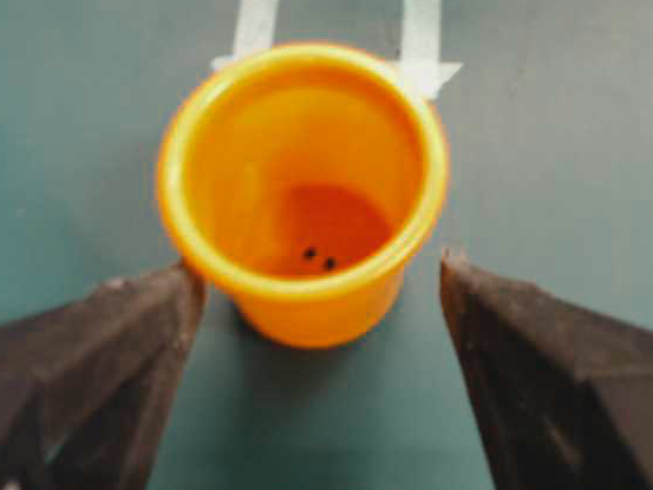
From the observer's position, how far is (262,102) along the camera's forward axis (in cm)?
16.5

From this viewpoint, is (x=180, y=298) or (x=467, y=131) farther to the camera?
(x=467, y=131)

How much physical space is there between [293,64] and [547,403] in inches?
3.49

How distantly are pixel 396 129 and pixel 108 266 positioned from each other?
90mm

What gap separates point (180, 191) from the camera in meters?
0.145

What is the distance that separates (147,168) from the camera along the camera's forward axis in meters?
0.216

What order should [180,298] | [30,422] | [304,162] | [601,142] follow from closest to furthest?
1. [30,422]
2. [180,298]
3. [304,162]
4. [601,142]

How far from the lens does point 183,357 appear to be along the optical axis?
15.1cm

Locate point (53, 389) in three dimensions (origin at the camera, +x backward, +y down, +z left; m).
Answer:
(-0.094, 0.018, 0.034)

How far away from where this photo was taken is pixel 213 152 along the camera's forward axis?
162 millimetres

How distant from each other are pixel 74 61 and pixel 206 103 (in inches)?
4.03

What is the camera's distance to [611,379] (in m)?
0.094

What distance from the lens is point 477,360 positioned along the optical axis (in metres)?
0.142

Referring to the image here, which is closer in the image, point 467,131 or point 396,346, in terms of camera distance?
point 396,346

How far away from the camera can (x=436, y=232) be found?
0.204 meters

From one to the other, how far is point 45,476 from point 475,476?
0.363 feet

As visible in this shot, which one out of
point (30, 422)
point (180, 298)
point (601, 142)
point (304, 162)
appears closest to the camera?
point (30, 422)

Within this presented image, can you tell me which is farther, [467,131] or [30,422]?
[467,131]

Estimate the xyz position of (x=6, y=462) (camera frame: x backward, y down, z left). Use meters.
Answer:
(-0.089, 0.026, 0.038)

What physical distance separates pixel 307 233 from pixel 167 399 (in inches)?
2.78

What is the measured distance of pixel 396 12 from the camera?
23.9cm

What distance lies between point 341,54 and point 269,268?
6.3 cm

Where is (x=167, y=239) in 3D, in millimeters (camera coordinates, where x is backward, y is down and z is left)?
(-206, -2, 44)
